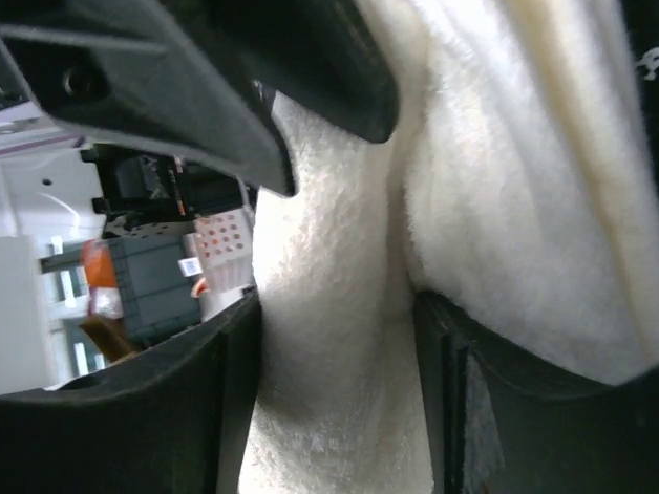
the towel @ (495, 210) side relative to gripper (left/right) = Right
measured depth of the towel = 10.0 cm
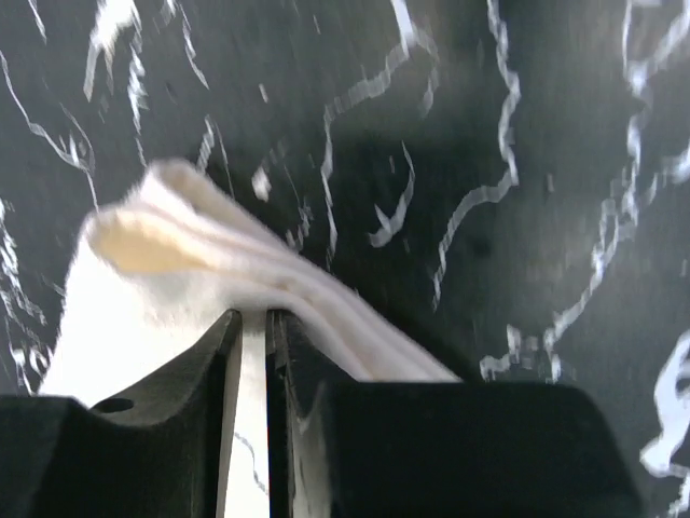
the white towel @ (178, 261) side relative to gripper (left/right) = Left
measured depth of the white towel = 14.9 cm
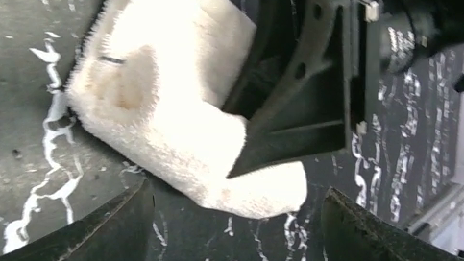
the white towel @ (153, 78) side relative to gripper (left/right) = Left
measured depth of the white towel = 21.9 cm
